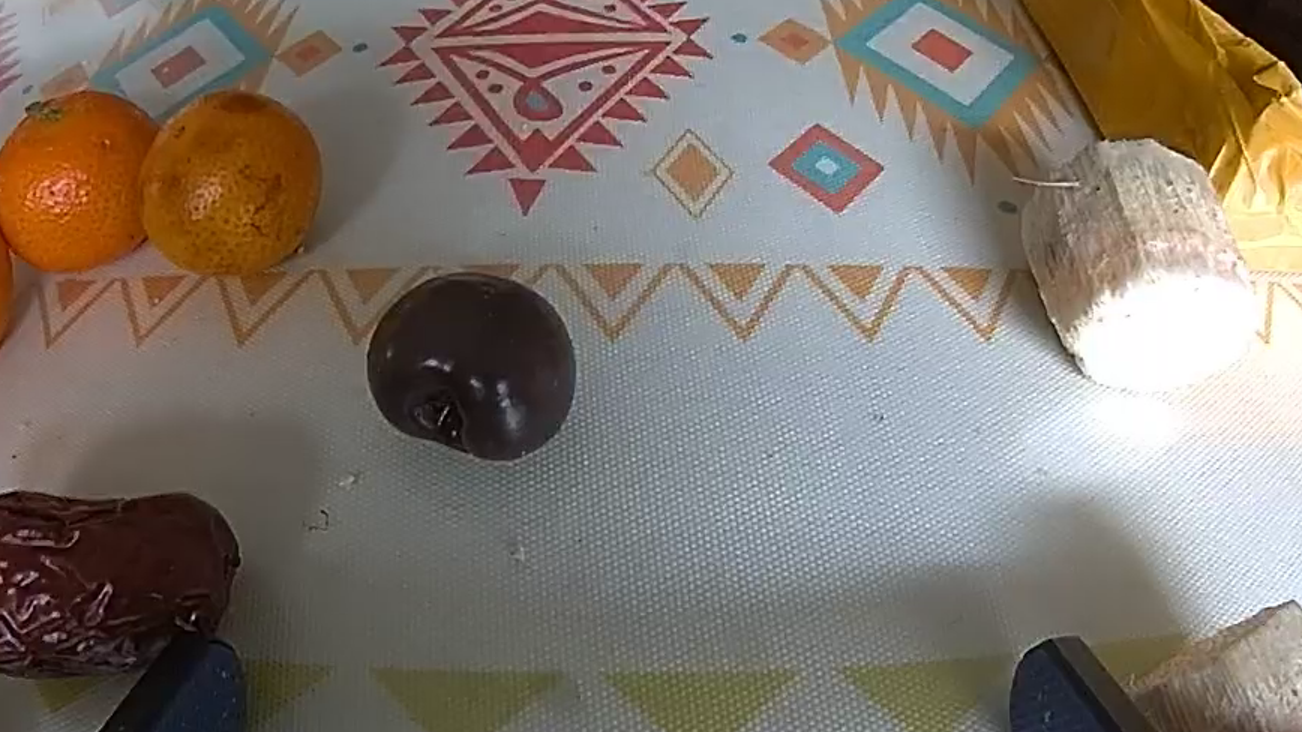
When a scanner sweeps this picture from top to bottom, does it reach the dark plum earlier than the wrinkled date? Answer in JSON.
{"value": "yes"}
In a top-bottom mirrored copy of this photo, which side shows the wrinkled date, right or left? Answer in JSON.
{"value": "left"}
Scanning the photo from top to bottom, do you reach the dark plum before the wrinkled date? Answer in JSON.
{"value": "yes"}
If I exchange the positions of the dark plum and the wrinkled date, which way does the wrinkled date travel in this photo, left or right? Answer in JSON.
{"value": "right"}
